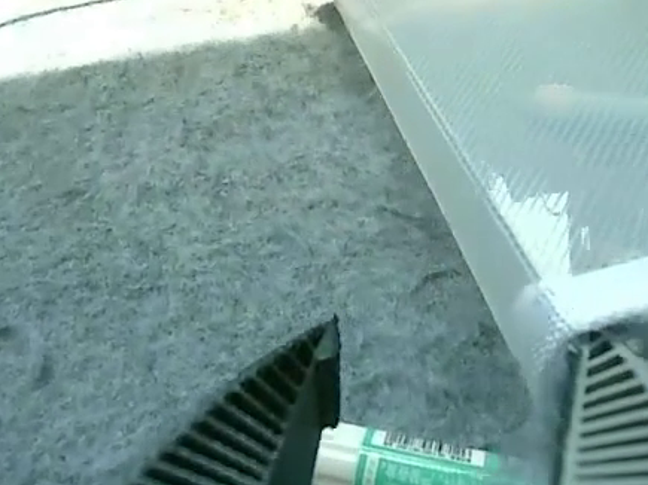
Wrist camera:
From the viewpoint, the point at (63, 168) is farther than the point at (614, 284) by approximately 5 inches.
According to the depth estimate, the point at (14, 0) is 13 inches from the camera.
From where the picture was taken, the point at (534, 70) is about 9 inches away.
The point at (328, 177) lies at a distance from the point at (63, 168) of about 4 inches.
